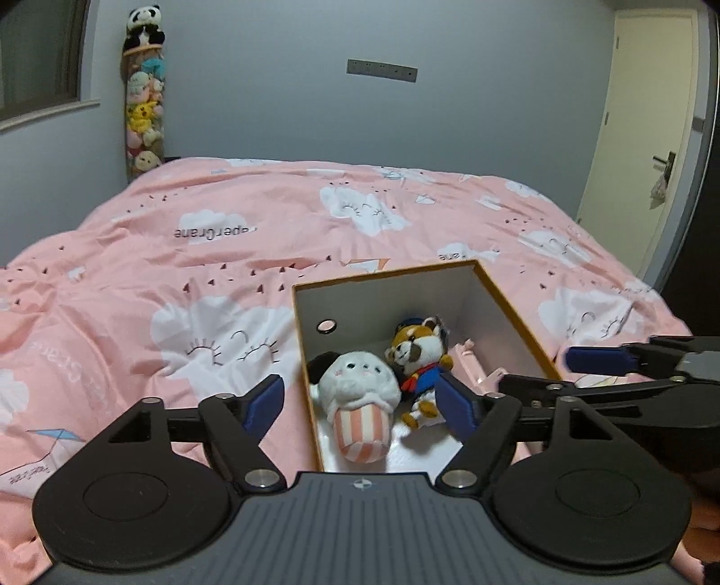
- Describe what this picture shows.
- A black gripper is in front of an open box holding plush toys on a bed with a pink patterned cover, in a room with pale walls and a door.
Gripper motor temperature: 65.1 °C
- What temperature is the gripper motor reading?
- The gripper motor is reading 65.1 °C.
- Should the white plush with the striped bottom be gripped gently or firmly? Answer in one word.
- Gently
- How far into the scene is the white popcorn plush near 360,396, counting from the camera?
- 0.305 meters
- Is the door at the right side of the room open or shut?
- It is shut
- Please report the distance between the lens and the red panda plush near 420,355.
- 0.351 meters
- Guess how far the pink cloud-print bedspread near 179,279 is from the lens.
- 0.434 meters
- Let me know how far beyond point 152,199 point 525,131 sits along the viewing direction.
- 1.104 meters
